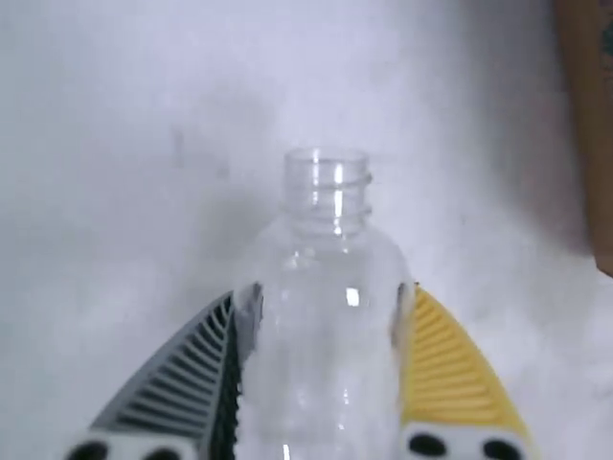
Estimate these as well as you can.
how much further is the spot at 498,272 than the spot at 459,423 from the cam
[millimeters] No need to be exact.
39
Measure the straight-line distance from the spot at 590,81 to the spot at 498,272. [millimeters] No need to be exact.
58
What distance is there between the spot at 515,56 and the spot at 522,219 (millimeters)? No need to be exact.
47
